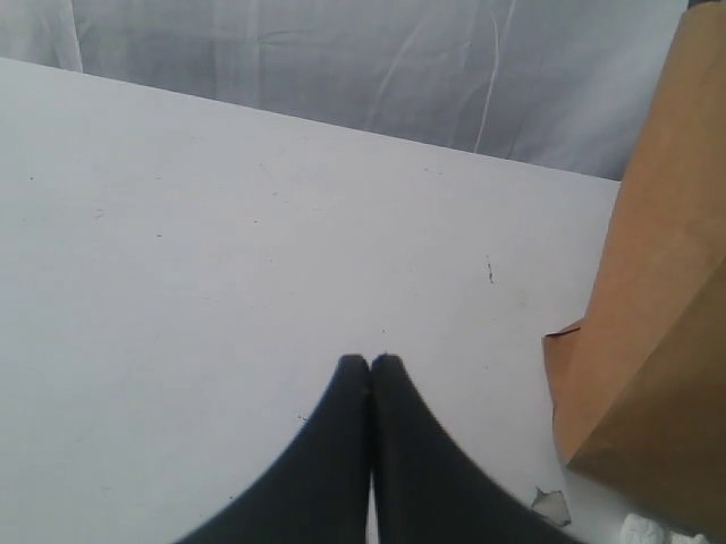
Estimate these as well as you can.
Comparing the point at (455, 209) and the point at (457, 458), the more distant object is the point at (455, 209).
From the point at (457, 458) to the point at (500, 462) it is 26.7 cm.
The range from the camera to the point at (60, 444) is 29.0 cm.
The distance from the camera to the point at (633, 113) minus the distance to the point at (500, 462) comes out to 42.9 cm.
